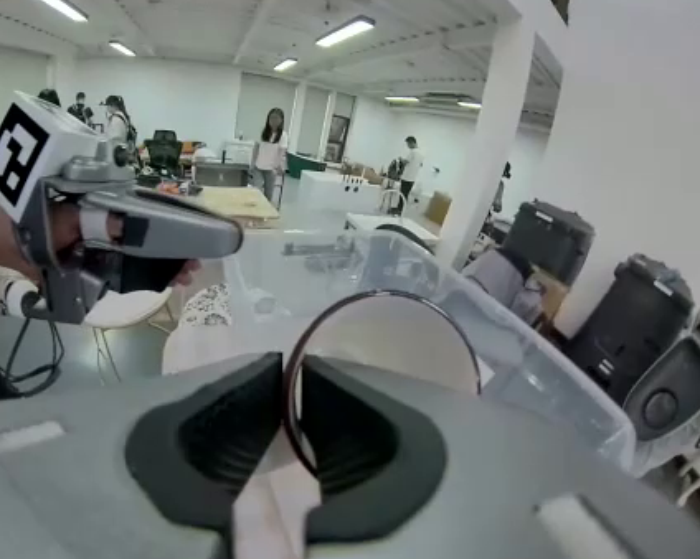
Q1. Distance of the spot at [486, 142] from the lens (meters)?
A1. 1.683 meters

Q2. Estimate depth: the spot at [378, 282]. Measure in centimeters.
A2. 65.8 centimeters

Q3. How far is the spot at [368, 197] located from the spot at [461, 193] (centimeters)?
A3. 308.3 centimeters

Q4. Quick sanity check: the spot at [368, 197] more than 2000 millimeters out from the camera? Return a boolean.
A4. true

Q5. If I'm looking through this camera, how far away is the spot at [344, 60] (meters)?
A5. 3.475 meters

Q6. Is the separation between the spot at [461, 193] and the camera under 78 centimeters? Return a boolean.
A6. false

